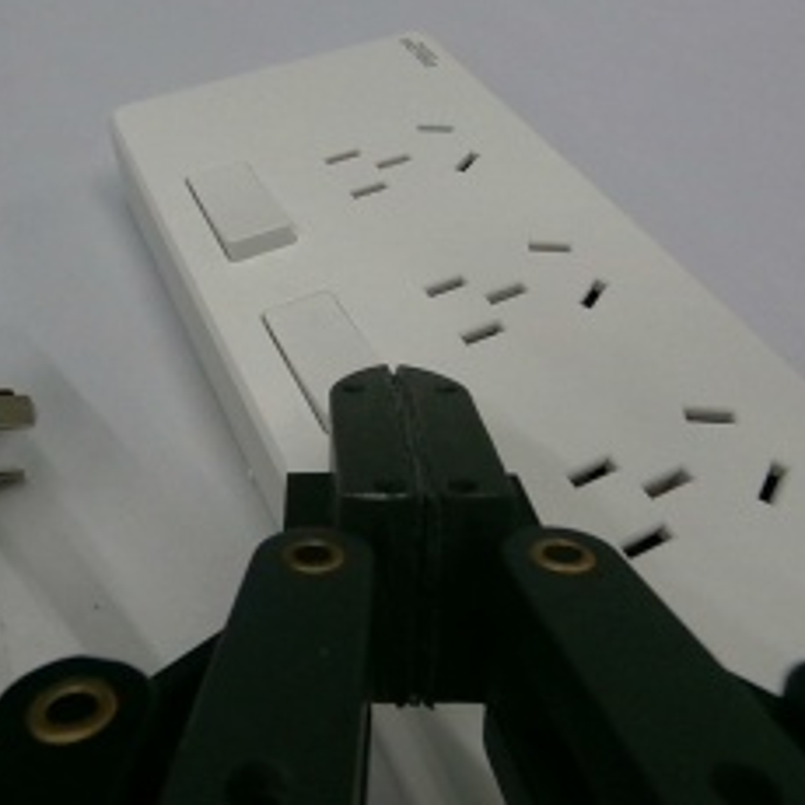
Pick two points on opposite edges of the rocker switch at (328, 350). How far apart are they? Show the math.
Real span ≈ 1.4 cm
Opposite edges: (290, 373), (359, 332)
Span in pixels = sqrt((359 - 290)^2 + (373 - 332)^2) = 80 px
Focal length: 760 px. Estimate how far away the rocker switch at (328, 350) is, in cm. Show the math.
Depth = focal length * real span / span in pixels = 760 * 1.4 / 80 = 13.3 cm
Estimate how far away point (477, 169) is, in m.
0.160
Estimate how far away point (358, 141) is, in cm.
16.7
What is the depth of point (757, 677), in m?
0.092
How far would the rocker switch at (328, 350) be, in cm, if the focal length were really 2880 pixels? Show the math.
Depth = focal length * real span / span in pixels = 2880 * 1.4 / 80 = 50.4 cm
